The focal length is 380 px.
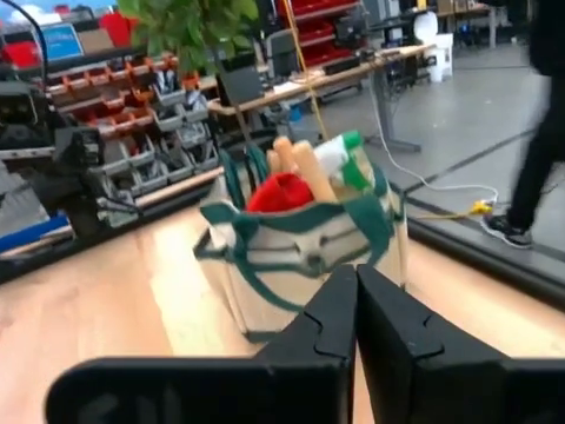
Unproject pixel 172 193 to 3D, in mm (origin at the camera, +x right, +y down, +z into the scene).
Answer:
(-228, -38, 820)

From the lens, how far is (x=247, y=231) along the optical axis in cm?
30.8

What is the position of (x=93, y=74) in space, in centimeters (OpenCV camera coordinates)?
(-101.4, -74.1, 213.8)

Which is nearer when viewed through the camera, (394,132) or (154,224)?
(154,224)

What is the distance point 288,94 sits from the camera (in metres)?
2.449

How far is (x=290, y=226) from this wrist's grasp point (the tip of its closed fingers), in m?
0.191

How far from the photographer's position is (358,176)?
342 mm

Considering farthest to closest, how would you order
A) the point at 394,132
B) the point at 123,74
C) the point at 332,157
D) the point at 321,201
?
the point at 394,132, the point at 123,74, the point at 332,157, the point at 321,201

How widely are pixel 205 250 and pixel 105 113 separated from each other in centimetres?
218.5

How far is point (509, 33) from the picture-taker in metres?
5.441

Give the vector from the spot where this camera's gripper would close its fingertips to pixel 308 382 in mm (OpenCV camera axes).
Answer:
(-18, -3, -73)

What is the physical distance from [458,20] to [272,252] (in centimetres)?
639.3

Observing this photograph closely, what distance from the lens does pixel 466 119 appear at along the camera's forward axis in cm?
344.6

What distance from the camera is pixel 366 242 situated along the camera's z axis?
0.973ft

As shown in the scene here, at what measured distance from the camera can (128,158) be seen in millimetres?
2253

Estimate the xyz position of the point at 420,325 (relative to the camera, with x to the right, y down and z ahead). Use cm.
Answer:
(2.5, 2.0, 6.6)

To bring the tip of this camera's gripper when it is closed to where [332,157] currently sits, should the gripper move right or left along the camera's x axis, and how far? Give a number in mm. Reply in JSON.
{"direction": "right", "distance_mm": 25}

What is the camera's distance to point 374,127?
3.914m

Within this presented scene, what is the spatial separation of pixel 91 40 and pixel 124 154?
0.613 m

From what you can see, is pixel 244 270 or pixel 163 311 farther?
pixel 163 311

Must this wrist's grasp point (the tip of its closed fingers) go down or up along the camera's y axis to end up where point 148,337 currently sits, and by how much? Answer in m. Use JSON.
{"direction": "down", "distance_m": 0.121}

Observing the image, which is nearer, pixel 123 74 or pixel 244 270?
pixel 244 270

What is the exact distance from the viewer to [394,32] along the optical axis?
16.218 feet

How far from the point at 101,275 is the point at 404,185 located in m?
2.298

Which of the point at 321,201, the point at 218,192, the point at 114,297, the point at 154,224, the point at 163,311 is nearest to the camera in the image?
the point at 321,201

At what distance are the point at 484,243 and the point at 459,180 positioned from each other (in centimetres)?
229.5

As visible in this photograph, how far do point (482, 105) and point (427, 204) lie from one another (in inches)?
82.12
